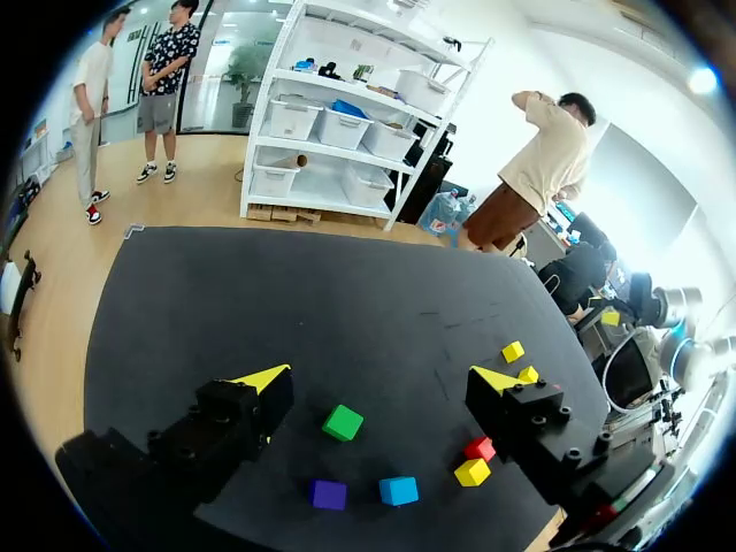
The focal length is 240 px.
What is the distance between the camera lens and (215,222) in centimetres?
128.9

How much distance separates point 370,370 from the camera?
0.984 ft

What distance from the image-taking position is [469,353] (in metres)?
0.390

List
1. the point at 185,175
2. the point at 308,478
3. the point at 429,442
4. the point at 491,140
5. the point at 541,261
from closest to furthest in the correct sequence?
the point at 308,478, the point at 429,442, the point at 185,175, the point at 491,140, the point at 541,261

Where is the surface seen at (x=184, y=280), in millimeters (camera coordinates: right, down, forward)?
(-272, -1, 259)

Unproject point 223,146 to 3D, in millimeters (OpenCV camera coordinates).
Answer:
(-1697, -1469, 1940)

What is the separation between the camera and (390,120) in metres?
1.640

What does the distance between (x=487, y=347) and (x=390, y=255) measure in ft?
0.864

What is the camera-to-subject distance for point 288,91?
1.214m

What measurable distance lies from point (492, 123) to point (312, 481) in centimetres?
303.4

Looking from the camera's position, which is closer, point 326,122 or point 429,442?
point 429,442

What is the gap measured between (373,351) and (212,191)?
186.4cm

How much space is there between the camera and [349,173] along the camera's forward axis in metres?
1.694

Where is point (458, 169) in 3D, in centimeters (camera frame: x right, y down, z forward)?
(90.1, -126.7, 244.5)

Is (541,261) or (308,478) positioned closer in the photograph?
(308,478)

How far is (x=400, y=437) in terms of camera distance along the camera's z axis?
25.0 centimetres

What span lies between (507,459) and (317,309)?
302 millimetres

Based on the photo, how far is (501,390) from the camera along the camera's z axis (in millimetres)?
76

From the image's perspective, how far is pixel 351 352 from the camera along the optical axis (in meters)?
0.308

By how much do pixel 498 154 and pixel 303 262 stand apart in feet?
9.666

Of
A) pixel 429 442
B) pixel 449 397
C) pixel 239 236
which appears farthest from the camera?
pixel 239 236

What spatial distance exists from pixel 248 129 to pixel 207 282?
124.47 inches

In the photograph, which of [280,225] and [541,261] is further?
[541,261]
